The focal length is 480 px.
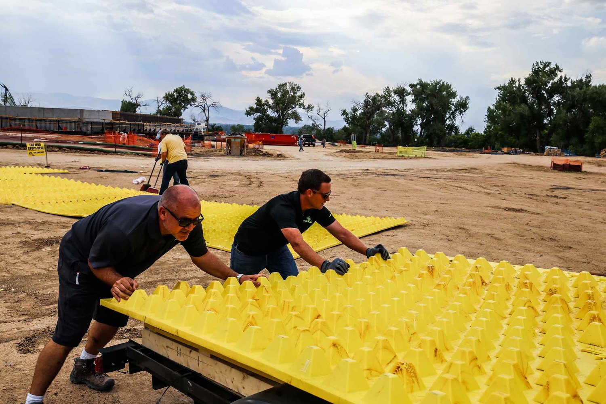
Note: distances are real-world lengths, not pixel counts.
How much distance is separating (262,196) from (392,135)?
6690 centimetres

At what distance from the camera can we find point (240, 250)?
15.5 ft

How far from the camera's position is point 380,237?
29.7 ft

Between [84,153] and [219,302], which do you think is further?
[84,153]

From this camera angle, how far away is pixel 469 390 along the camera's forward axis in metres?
2.10

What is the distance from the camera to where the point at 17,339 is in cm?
429

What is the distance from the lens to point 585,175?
26062 millimetres

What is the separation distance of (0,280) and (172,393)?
3664 mm

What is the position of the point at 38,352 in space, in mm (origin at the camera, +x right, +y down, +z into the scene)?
(-2241, 1275, 4062)

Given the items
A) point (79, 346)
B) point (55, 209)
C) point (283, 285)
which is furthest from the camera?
point (55, 209)

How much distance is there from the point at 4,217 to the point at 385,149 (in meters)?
49.0

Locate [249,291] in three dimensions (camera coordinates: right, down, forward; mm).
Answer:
(-350, 587, 3133)

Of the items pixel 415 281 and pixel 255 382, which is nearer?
pixel 255 382

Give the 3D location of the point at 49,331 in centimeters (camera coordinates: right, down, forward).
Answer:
(-236, 121, 447)

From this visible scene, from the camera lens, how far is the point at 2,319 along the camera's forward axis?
15.6ft

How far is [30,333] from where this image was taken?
14.5 feet

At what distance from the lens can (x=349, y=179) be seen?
2006 centimetres

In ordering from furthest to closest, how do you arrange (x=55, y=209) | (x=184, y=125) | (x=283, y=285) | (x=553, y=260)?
(x=184, y=125), (x=55, y=209), (x=553, y=260), (x=283, y=285)

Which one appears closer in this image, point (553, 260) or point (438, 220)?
point (553, 260)

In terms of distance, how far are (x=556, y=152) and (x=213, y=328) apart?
177 feet

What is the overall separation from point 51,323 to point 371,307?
3.33 meters

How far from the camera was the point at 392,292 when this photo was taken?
3406mm

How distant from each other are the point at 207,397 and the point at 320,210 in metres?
2.58
